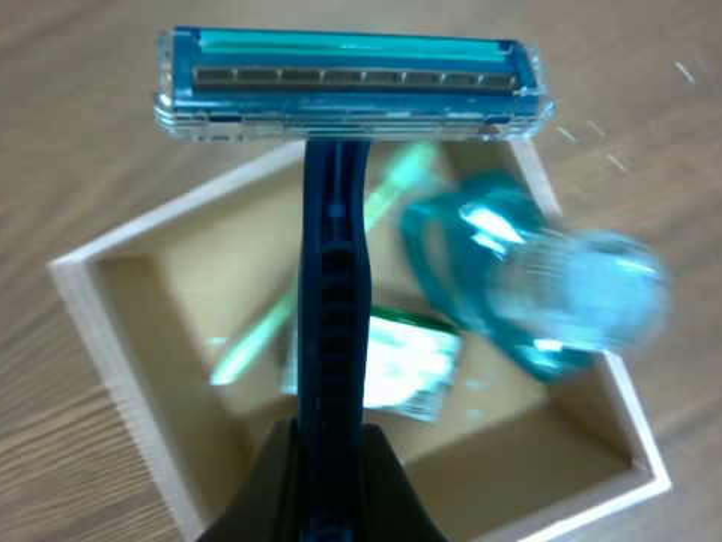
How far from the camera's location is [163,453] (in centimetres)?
19.6

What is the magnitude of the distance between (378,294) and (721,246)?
0.208 meters

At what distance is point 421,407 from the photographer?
0.905ft

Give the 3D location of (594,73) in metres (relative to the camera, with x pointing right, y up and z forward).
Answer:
(0.137, 0.117, 0.297)

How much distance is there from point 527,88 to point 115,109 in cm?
28.4

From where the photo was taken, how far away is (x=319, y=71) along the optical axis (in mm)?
63

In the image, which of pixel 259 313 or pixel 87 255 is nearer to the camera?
pixel 87 255

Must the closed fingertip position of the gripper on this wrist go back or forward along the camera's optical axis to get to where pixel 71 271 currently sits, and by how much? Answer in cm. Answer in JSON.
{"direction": "forward", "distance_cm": 9.3}

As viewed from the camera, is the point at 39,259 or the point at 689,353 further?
the point at 689,353

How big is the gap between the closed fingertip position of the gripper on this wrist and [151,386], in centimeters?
14.1

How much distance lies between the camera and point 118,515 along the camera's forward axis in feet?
0.977

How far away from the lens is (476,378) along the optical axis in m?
0.305

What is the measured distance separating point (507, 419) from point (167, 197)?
9.74 inches

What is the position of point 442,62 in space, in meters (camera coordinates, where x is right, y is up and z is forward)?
(0.011, 0.028, 0.066)

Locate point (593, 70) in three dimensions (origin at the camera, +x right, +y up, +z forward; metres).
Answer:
(0.136, 0.118, 0.297)

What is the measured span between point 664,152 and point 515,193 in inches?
7.64

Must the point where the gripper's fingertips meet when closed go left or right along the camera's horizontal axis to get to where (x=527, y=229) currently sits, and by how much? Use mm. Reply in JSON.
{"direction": "right", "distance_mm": 61}

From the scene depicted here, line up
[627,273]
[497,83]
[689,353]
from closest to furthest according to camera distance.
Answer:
[497,83] < [627,273] < [689,353]

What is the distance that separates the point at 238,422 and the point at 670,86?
0.327 metres

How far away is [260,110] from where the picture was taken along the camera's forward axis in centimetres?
6.2

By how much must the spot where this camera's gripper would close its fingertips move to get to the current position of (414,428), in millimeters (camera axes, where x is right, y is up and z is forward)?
(41, -63, 209)

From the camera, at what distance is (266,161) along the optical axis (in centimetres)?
19.3

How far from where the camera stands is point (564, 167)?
300mm

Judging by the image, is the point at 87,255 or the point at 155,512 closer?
the point at 87,255

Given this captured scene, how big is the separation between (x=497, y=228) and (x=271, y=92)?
0.115 m

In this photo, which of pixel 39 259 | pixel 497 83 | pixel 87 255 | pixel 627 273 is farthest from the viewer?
pixel 39 259

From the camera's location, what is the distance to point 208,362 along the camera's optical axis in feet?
0.964
